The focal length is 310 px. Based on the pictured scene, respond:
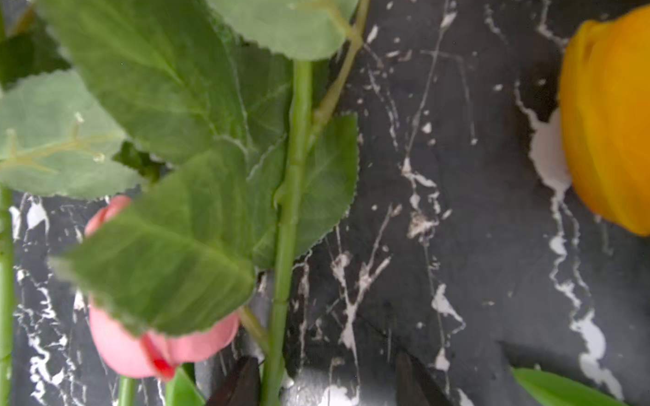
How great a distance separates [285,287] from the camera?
0.288 feet

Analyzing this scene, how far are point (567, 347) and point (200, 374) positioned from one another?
0.12m

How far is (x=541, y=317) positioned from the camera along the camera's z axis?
9.1cm

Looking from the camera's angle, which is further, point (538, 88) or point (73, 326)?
point (73, 326)

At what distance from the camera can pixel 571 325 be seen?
0.09m

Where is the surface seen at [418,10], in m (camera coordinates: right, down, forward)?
(0.027, -0.052, 0.088)

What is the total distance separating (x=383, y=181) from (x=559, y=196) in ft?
0.16

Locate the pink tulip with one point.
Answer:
(119, 350)

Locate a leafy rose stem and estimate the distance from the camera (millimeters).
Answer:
(285, 225), 83 millimeters

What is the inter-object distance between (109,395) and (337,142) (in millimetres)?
125

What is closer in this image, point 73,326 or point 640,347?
point 640,347

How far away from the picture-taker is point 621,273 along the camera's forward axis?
0.282 ft

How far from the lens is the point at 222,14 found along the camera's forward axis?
5.6 cm

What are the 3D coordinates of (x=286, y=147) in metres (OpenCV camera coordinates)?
(-0.010, -0.013, 0.080)

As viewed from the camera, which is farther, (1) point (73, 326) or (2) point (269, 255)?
(1) point (73, 326)

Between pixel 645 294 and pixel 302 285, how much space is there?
0.322 feet

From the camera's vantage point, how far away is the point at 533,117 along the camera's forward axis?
0.280ft

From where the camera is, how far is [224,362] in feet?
0.36

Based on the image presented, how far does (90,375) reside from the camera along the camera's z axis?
0.399 feet
